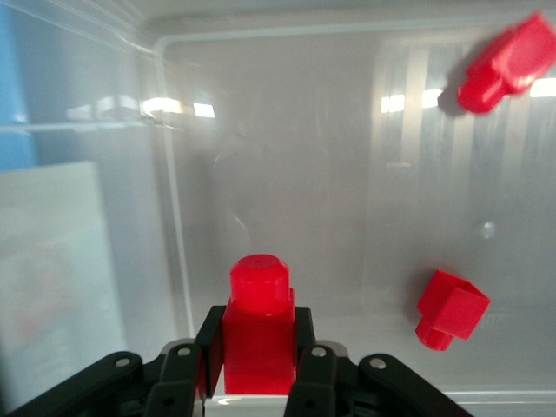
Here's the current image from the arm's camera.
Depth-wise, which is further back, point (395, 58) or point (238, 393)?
Point (395, 58)
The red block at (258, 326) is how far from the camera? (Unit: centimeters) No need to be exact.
14 cm
